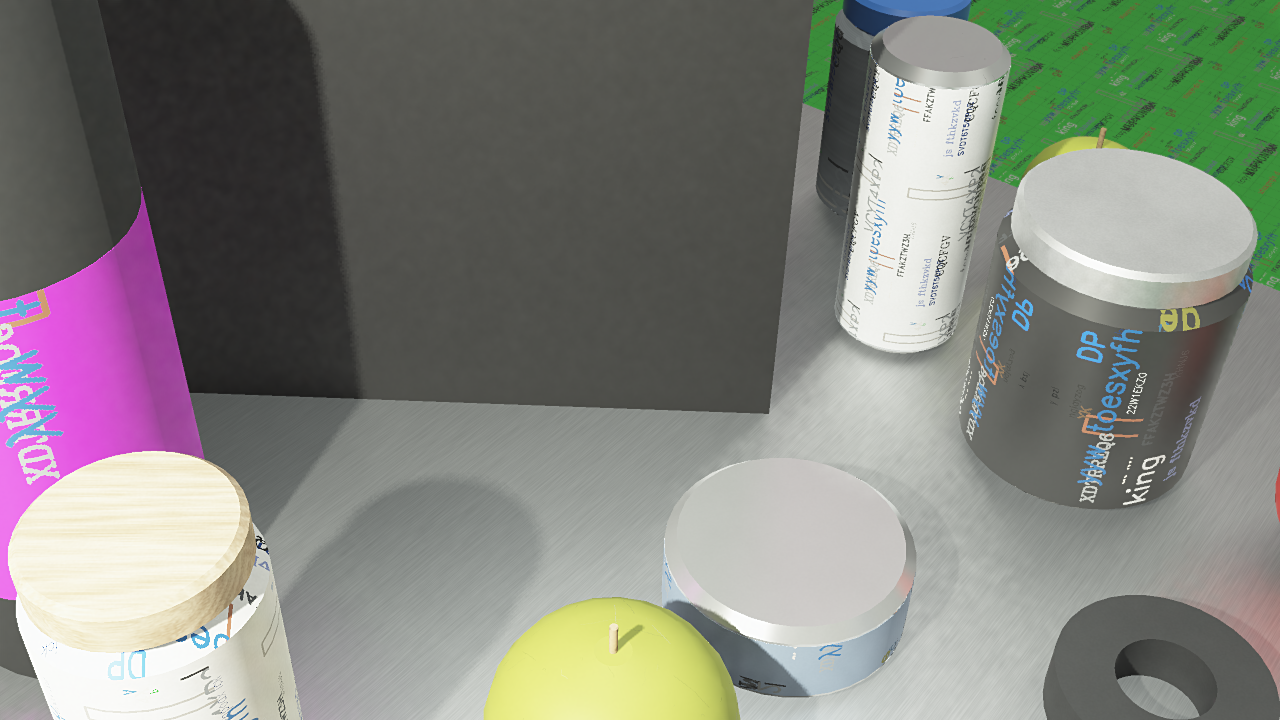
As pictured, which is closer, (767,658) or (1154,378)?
(767,658)

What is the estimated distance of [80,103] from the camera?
0.377m

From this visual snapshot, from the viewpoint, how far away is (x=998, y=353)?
1.751 feet

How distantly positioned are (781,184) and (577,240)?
7.8 centimetres

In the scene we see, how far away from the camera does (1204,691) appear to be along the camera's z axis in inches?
18.78

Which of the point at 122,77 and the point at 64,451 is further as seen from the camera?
the point at 122,77

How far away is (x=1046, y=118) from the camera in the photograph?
2128 millimetres

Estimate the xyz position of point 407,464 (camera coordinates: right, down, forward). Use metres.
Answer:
(-0.090, 0.040, 0.563)

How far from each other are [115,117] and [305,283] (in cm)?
16.2

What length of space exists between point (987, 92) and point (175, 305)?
0.318 m

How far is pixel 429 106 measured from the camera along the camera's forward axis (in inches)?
19.82

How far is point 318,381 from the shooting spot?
58.6cm

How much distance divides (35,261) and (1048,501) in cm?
36.6

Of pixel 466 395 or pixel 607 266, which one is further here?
pixel 466 395

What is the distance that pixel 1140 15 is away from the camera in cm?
238.8

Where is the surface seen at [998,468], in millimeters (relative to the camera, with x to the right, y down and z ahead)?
(136, 41, 555)

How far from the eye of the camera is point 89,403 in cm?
41.9
